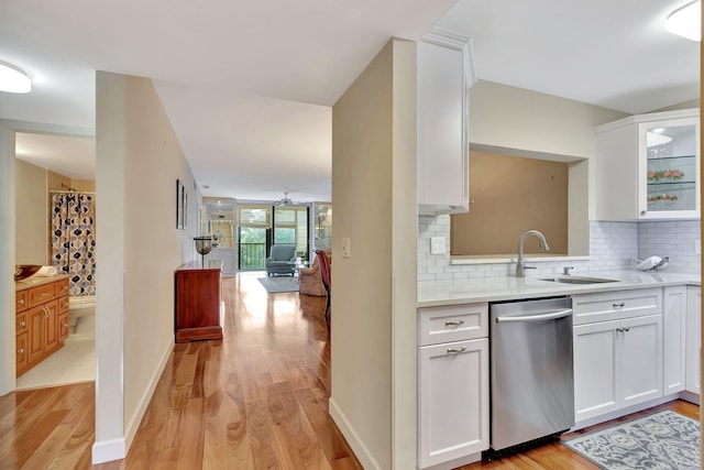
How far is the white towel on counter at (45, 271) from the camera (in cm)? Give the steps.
Opposite edges: (33, 274), (57, 274)
True span ≈ 24.7 cm
Span in pixels = 57 − 33 = 24 px
Focal length ≈ 320 px
Distance from the camera = focal length × true span / span in pixels = 320 × 24.7 / 24 = 329.3 cm
